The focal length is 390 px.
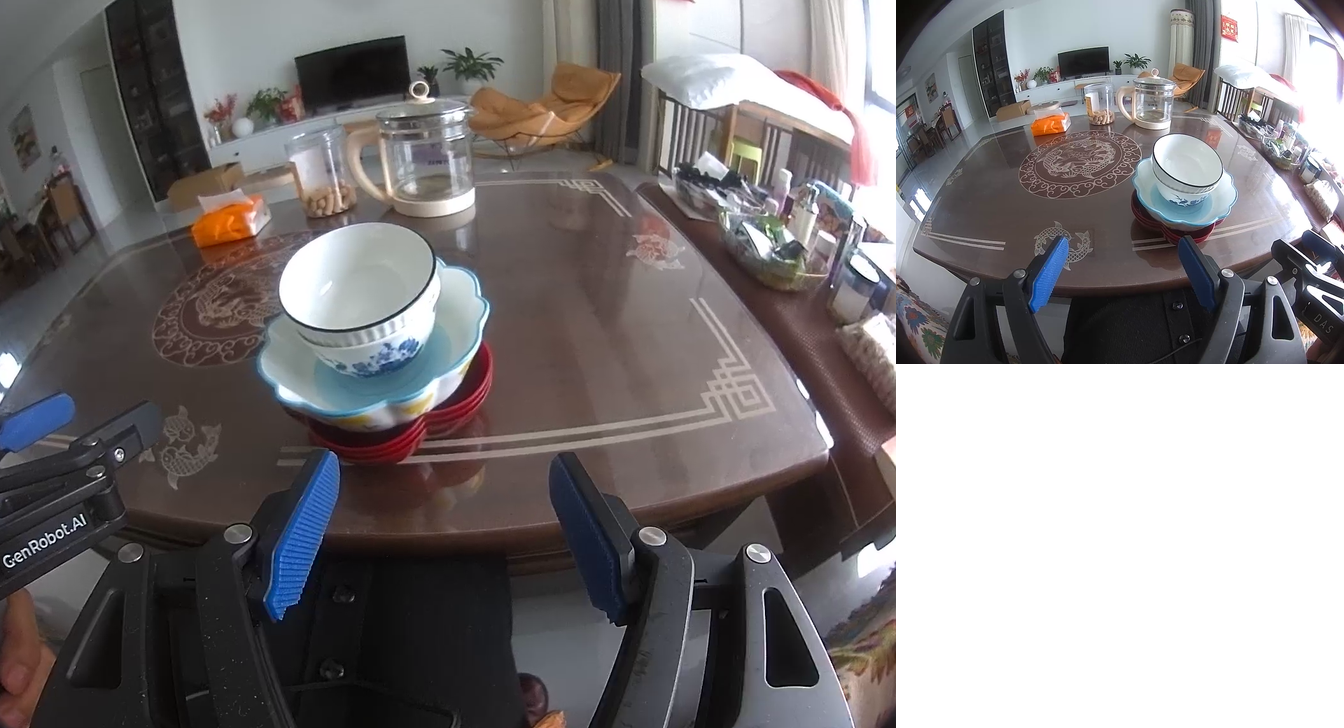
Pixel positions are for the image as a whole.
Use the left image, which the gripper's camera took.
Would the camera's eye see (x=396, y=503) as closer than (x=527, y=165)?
Yes

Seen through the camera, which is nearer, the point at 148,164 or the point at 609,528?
the point at 609,528

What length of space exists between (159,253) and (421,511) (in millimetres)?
830

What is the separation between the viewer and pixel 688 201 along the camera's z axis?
0.745m

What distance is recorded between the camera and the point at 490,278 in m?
0.468

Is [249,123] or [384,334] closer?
[384,334]

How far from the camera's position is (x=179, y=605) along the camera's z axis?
0.061 m

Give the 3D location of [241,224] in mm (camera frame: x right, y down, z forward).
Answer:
(-383, -258, 625)

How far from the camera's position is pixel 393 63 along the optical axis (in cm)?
227.7

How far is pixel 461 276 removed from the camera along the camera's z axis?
0.997 ft

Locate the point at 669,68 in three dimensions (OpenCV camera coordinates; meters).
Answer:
(1.072, -1.397, 1.251)

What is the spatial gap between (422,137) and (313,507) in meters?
0.577

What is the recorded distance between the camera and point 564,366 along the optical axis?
1.170ft

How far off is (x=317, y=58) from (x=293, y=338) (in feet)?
10.141

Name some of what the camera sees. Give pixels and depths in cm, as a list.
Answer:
- cluttered tray (762, 238): 53.7 cm
- scalloped light-blue dish (463, 315): 28.4 cm

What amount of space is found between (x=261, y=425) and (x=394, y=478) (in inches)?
5.60

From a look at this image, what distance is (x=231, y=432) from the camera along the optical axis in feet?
1.087

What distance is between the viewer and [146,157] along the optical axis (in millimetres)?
2441
